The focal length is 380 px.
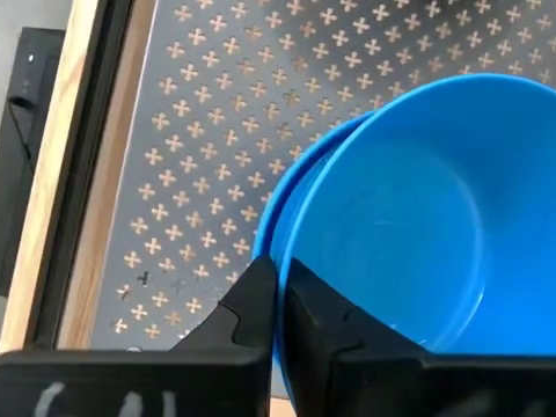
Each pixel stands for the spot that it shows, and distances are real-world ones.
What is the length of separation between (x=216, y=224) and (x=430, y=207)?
9.1 centimetres

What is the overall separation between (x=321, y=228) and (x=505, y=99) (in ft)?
0.23

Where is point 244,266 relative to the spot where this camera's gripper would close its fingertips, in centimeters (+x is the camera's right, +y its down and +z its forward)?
(-1.7, 0.8, 6.9)

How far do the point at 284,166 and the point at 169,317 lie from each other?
9.0cm

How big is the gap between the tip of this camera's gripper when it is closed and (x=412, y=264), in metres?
0.06

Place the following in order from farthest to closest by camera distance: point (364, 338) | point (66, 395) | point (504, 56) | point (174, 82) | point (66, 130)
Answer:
point (66, 130) → point (504, 56) → point (174, 82) → point (364, 338) → point (66, 395)

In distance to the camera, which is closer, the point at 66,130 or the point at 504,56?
the point at 504,56

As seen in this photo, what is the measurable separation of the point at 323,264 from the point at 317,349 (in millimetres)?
69

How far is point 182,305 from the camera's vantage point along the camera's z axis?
0.17 metres

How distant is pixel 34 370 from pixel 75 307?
0.31 metres

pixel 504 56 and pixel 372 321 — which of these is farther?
pixel 504 56

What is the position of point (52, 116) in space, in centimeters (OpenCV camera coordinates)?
(-17.6, -7.2, 27.8)

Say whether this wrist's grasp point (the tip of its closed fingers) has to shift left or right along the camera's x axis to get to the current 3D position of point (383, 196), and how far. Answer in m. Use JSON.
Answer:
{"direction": "right", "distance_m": 0.038}

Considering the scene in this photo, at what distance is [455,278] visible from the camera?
153 millimetres

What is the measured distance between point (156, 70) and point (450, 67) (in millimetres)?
136

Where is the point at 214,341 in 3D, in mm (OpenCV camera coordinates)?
(-10, 21, 59)

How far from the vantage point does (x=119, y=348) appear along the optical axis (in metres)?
0.17

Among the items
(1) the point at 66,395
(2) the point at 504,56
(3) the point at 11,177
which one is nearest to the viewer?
(1) the point at 66,395

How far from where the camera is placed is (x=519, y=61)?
18.8 cm

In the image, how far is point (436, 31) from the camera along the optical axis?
0.598 ft

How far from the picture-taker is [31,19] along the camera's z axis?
101.7cm

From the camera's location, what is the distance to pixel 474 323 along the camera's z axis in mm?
152

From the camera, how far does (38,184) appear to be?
0.917ft

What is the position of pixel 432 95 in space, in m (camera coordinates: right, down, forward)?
(0.044, -0.033, 0.112)

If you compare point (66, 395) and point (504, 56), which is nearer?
point (66, 395)

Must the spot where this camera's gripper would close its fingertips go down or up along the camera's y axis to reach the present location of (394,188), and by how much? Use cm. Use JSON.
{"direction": "up", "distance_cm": 2.8}

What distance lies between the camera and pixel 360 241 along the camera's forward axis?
0.14 m
